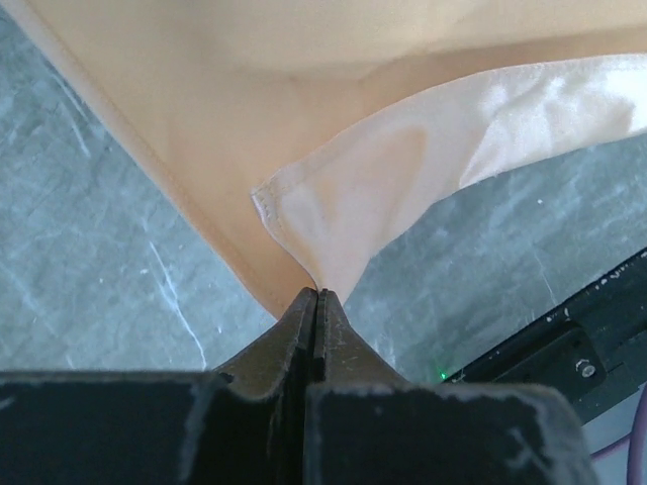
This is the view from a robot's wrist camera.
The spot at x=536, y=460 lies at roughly 3 cm from the camera.
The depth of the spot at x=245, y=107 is 20 cm.
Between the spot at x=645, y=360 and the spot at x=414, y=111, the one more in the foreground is the spot at x=414, y=111.
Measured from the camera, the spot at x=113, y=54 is 18 cm away.
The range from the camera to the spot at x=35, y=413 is 3 cm.
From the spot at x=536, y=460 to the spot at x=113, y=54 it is 21 cm.
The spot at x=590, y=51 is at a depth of 21 cm.
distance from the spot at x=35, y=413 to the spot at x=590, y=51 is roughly 26 cm
